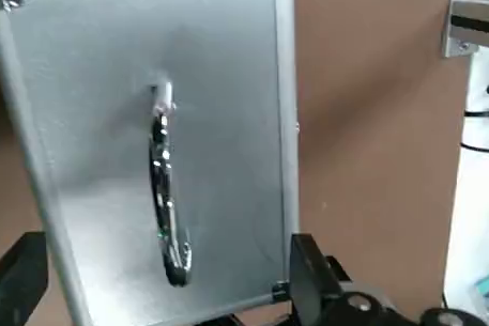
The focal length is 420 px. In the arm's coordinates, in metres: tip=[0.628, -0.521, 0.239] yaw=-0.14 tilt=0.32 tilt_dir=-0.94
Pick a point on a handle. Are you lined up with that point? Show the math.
Handle: at (176, 248)
Going straight down, the gripper lands at: (152, 164)
Offset right in the picture ≈ 0.010 m
Offset up in the picture ≈ -0.048 m
Picture right, in the arm's axes = (cos(yaw), sin(yaw)) = (cos(-0.14), sin(-0.14)) = (0.990, -0.140)
Picture up, in the arm's axes = (-sin(yaw), cos(yaw)) = (0.140, 0.990)
Move = offset right * picture right + offset up * picture up = 0.010 * (0.990, -0.140) + (-0.048) * (0.140, 0.990) = (0.003, -0.049) m
Goal = tip + move = (0.628, -0.521) + (0.003, -0.049) = (0.631, -0.570) m
Length of the move = sqrt(0.003^2 + (-0.049)^2) = 0.049 m
Lined up (within 0.02 m)? 0.049 >= 0.02, so no
